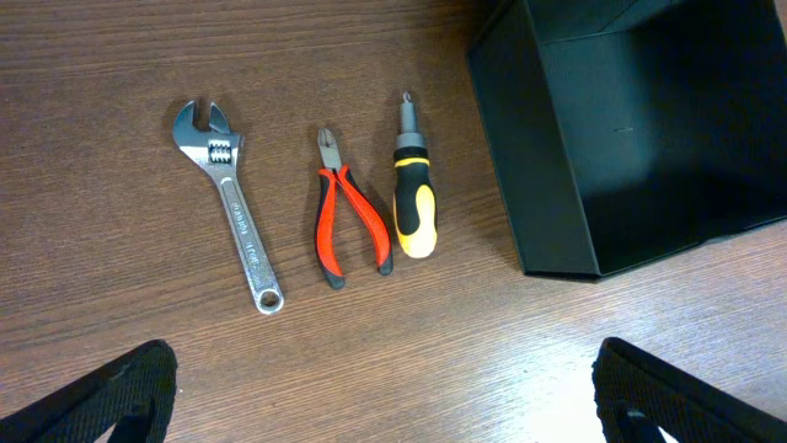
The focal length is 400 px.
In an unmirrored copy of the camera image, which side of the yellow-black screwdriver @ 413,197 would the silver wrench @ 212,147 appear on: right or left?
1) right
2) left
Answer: 2
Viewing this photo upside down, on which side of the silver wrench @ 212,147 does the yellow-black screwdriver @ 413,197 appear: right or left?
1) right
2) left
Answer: 2
